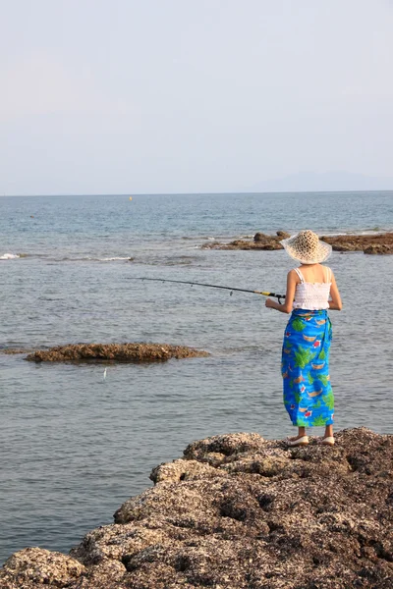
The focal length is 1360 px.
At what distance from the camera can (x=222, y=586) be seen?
8.36 meters

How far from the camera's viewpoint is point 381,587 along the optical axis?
834cm

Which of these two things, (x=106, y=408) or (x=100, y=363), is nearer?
(x=106, y=408)

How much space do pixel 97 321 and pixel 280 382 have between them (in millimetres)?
12350

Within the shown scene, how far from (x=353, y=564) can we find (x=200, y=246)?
6755cm

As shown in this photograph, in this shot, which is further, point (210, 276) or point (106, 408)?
point (210, 276)

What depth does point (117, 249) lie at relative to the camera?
77.0 meters

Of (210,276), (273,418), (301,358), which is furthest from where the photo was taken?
(210,276)

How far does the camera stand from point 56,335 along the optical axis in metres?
31.2

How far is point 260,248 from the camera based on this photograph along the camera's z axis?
235ft

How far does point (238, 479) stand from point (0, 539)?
2876 millimetres

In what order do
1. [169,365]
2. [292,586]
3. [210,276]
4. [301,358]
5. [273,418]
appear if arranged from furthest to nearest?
[210,276]
[169,365]
[273,418]
[301,358]
[292,586]

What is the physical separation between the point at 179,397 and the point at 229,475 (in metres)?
9.64

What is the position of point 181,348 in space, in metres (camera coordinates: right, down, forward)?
(-0.30, 1.07, 27.15)

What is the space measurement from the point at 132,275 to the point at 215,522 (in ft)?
142

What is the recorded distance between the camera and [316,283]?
12.6 m

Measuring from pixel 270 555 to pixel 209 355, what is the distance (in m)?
17.6

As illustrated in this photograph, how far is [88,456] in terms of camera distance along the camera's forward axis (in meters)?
16.7

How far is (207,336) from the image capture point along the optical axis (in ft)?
99.8

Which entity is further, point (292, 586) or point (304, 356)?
point (304, 356)

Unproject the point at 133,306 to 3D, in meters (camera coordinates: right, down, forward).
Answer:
(-1.80, 0.35, 38.46)

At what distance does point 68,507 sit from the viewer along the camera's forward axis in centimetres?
1432

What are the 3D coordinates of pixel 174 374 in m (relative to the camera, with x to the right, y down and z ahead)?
(-0.39, 1.41, 23.98)
